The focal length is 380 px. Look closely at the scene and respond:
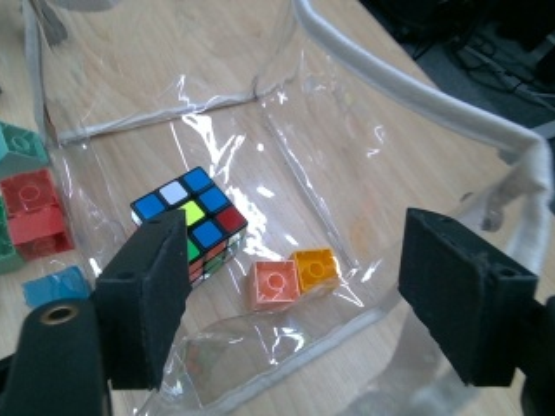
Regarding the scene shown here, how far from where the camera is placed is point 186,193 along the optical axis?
0.248 metres

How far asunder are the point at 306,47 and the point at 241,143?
174 mm

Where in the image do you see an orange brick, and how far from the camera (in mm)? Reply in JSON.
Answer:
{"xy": [318, 267], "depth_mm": 290}

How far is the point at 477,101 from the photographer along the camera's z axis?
165.1 centimetres

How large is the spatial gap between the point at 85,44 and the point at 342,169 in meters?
0.283

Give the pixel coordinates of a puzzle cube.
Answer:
(191, 222)

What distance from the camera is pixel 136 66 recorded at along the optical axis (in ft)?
1.208

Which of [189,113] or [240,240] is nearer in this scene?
[240,240]

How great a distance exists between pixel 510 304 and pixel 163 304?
65 millimetres

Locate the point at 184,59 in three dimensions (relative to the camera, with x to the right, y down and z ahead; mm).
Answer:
(-97, -155, 389)

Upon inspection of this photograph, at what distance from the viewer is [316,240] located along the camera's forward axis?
0.325m

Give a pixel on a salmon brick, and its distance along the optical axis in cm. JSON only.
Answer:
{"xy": [274, 285], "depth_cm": 27.2}

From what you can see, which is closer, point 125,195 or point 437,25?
point 125,195

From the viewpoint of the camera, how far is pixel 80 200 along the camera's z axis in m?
0.285

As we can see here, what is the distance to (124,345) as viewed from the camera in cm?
6.8

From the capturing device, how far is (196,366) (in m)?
0.252

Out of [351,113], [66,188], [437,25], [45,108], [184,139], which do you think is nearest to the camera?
[45,108]

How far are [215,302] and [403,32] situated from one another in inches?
68.51

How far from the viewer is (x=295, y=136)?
0.376 metres

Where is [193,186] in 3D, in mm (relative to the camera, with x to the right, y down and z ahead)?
(-57, -15, 252)
